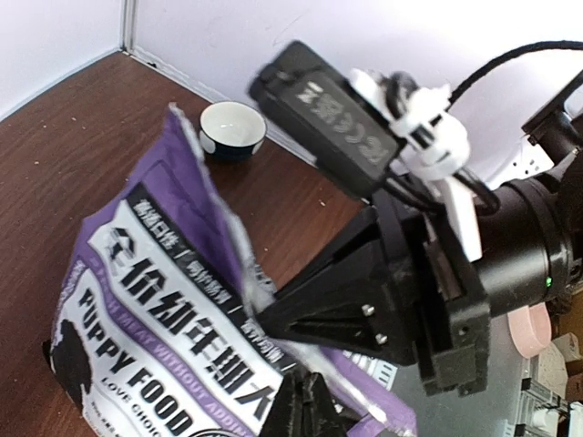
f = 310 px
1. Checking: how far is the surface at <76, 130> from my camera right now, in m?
0.42 meters
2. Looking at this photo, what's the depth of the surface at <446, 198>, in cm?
9 centimeters
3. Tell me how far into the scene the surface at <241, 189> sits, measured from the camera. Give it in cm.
49 centimeters
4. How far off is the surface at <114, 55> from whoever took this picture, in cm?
54 centimeters
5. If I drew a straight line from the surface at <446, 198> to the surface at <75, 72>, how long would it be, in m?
0.74 meters
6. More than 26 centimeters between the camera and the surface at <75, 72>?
yes
